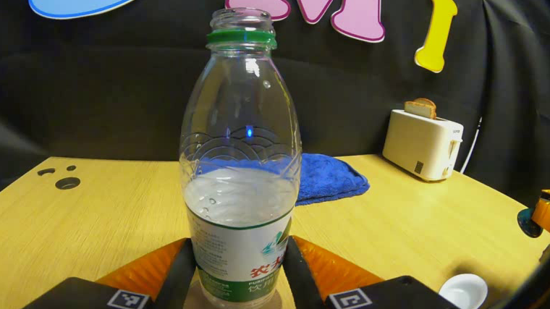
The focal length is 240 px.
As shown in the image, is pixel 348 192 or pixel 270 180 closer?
pixel 270 180

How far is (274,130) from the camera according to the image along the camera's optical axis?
0.328 feet

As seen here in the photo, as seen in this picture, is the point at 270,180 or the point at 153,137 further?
the point at 153,137

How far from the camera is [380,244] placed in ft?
0.963

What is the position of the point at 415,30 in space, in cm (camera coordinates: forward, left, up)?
(43.4, -37.9, 34.3)

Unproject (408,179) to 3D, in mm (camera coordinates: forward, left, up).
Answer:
(498, -325, -75)

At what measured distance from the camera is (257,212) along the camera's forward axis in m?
0.103

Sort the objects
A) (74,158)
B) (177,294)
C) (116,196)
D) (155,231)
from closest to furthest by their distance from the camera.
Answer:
(177,294) < (155,231) < (116,196) < (74,158)

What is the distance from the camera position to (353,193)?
419 mm

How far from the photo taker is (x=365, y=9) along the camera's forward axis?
14.43 inches

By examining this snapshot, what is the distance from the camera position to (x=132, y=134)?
1.312 ft

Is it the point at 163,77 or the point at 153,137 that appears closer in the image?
the point at 163,77

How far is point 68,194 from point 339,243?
1.491 ft

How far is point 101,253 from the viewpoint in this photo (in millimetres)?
208

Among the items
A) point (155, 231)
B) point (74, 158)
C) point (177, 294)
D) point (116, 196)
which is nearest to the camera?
point (177, 294)

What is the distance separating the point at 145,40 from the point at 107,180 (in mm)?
305

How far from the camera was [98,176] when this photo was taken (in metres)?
0.363

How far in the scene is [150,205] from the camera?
328mm

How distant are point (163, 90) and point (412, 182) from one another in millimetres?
580

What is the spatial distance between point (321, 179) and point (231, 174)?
0.341 m

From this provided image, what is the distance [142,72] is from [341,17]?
39.2 cm

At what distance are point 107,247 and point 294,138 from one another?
0.286m

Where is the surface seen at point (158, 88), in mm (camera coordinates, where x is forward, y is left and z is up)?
(365, 206, 132)
